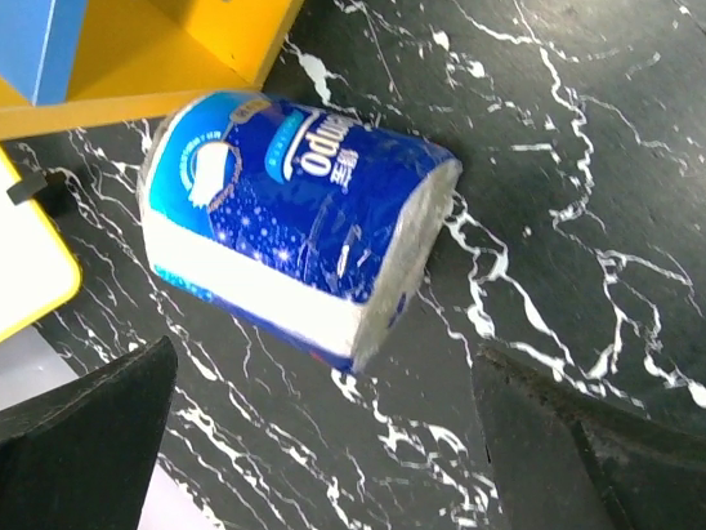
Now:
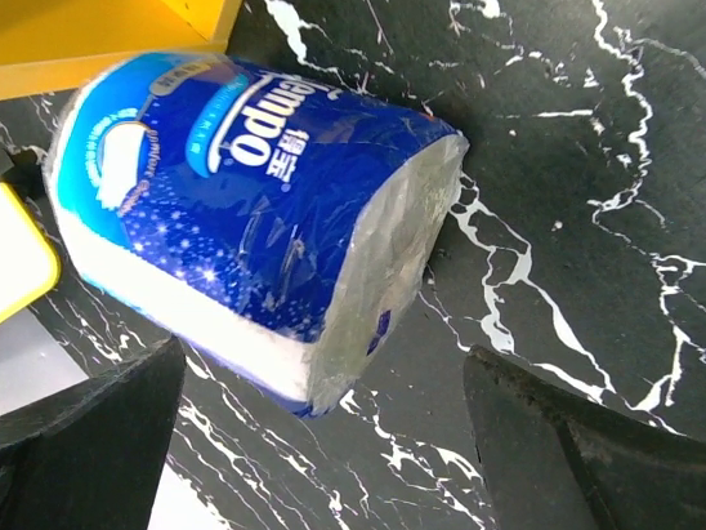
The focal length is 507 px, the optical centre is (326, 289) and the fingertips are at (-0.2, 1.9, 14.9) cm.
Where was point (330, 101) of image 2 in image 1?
[367, 131]
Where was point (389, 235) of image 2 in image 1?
[418, 226]
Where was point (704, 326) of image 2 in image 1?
[636, 306]
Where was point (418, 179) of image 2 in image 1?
[433, 190]
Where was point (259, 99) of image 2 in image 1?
[316, 128]
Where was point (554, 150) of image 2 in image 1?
[524, 174]
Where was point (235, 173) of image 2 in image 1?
[304, 180]
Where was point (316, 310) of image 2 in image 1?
[368, 278]
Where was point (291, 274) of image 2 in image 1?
[350, 252]
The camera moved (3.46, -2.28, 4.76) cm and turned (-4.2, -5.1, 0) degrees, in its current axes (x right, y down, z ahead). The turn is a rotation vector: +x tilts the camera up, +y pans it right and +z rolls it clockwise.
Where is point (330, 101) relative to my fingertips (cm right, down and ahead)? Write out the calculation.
Match in image 1: (367, 131)
Lens distortion: small
Corrected for the turn = (367, 131) rotated by (4.2, 5.1, 0) degrees = (415, 87)
Shift in x = 415 - 330 = 85 px
Pixels from centre = 415 - 326 = 89 px
Depth = (focal length * move right - pixels from centre * move ahead) / shift = (507 * 3.46 - 89 * 4.76) / 85 = (1754.22 - 423.64) / 85 = 1330.58 / 85 = 15.7 cm
Right of the camera = (x - centre x) * depth / focal length = (330 - 326) * 15.7 / 507 = 0.1 cm
Down from the camera = (y - centre y) * depth / focal length = (101 - 289) * 15.7 / 507 = -5.8 cm
Offset = (right, down, depth) - fingertips = (0.1, -5.8, 15.7) - (-0.2, 1.9, 14.9) = (0.3, -7.7, 0.8) cm
Would the fingertips close on that exact spot? no
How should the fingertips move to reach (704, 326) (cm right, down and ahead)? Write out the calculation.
Match in image 1: (636, 306)
Lens distortion: small
Corrected for the turn = (636, 306) rotated by (4.2, 5.1, 0) degrees = (702, 269)
Shift in y = 269 - 326 = -57 px
Pixels from centre = 269 - 289 = -20 px
Depth = (focal length * move down - pixels from centre * move ahead) / shift = (507 * (-2.28) - (-20) * 4.76) / (-57) = (-1155.96 - (-95.2)) / (-57) = -1060.76 / (-57) = 18.6 cm
Right of the camera: about 14.1 cm
Down from the camera: about 1.4 cm
Offset = (right, down, depth) - fingertips = (14.1, 1.4, 18.6) - (-0.2, 1.9, 14.9) = (14.3, -0.5, 3.7) cm
Would the fingertips close on that exact spot? no
